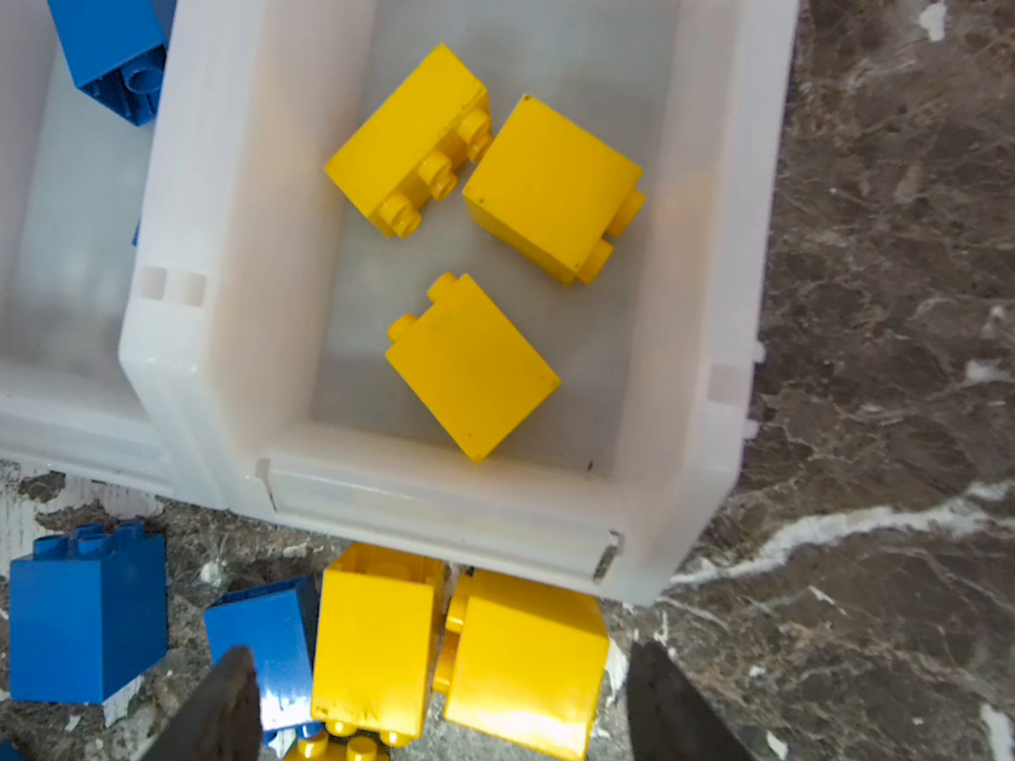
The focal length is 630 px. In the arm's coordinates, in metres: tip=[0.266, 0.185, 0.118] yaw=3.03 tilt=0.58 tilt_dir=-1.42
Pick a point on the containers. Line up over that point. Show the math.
Containers: pixel (451, 500)
Spot straight below the gripper: (478, 553)
Offset right in the image ≈ -0.007 m
Offset up in the image ≈ 0.014 m
Image right, in the arm's axes = (cos(yaw), sin(yaw)) = (cos(3.03), sin(3.03)) = (-0.994, 0.111)
Image up, in the arm's axes = (-sin(yaw), cos(yaw)) = (-0.111, -0.994)
Move = offset right × image right + offset up × image up = -0.007 × (-0.994, 0.111) + 0.014 × (-0.111, -0.994) = (0.005, -0.015) m
Goal = tip + move = (0.266, 0.185) + (0.005, -0.015) = (0.271, 0.170) m
Distance to move = √(0.005² + (-0.015)²) = 0.016 m
Lined up already (within 0.02 m)? 0.016 < 0.02, so yes
